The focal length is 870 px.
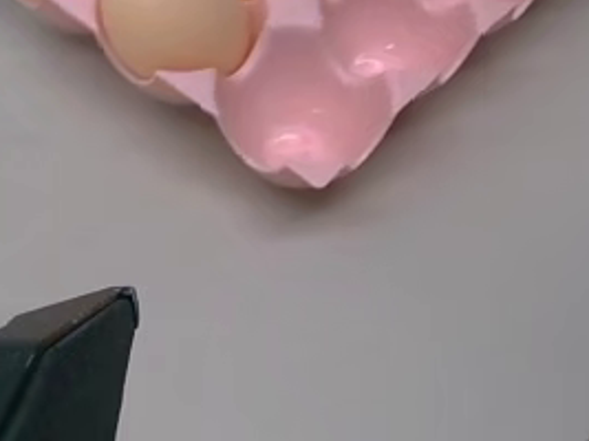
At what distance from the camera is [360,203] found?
25.6 centimetres

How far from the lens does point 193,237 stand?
0.783 feet

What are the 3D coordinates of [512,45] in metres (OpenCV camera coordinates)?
(0.080, -0.064, 0.316)

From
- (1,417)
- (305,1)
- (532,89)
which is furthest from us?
(532,89)

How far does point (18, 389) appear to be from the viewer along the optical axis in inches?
2.84

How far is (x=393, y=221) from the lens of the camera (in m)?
0.25

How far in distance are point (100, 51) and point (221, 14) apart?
54 millimetres

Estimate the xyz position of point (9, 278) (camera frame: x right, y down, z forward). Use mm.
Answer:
(-71, 15, 222)

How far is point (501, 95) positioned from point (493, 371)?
11.0 centimetres

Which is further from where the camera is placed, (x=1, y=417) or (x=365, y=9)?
(x=365, y=9)

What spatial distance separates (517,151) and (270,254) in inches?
3.75

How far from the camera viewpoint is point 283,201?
9.92 inches

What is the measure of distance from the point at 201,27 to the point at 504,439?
5.33 inches

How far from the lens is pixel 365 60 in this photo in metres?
0.28

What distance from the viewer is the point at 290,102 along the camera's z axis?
0.26 m

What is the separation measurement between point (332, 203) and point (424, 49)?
0.06 metres

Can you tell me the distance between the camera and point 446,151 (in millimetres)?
276

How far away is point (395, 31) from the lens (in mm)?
284

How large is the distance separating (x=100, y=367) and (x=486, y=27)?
0.21 metres

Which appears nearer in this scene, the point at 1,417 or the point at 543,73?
the point at 1,417

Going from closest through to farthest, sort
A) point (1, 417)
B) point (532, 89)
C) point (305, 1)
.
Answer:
point (1, 417), point (305, 1), point (532, 89)

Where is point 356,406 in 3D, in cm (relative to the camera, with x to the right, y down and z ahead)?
(1.6, 4.7, 21.4)
